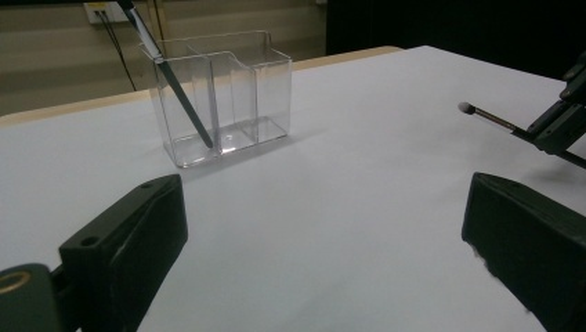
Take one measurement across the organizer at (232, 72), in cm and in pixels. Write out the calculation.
Physical size ≈ 11.5 cm
Opposite edges: (216, 36), (228, 152)
Size in pixels = √((228 − 216)² + (152 − 36)²) = 117 px
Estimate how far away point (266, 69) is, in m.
0.279
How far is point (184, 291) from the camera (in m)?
0.183
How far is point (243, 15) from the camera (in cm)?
155.9
